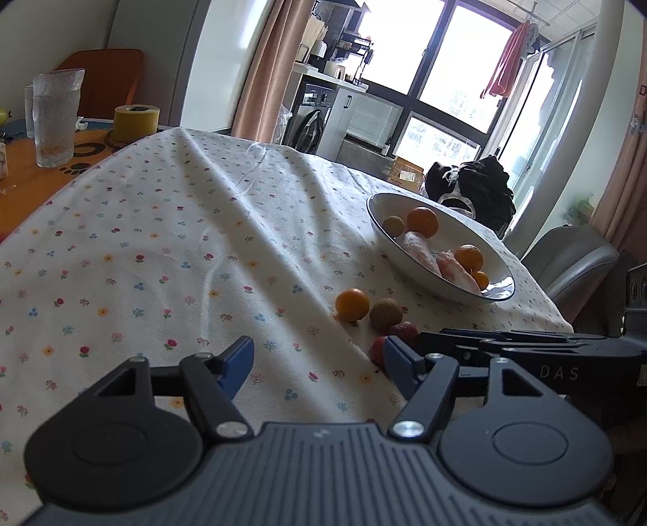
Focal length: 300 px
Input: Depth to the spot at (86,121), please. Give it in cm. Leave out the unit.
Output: 39.5
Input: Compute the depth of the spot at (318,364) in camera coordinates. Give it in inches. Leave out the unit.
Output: 7.3
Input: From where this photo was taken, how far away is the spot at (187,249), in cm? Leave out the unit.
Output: 22.5
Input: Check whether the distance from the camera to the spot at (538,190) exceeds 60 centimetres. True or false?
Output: True
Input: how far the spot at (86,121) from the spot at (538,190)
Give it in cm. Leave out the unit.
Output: 160.1
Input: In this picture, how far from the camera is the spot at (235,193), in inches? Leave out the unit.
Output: 11.9
